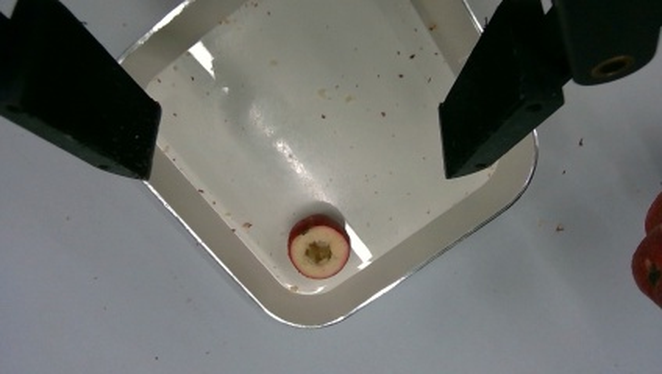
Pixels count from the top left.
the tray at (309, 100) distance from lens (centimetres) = 15.4
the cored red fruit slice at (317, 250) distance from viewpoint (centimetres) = 15.7
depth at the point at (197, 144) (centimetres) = 15.6
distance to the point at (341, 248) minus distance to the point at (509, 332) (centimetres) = -4.4
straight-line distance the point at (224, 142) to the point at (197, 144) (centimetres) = 1.2
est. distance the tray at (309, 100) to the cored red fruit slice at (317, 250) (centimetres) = 6.9
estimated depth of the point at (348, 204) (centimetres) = 16.8
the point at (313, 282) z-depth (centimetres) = 17.9
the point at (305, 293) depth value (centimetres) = 18.0
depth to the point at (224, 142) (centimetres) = 15.7
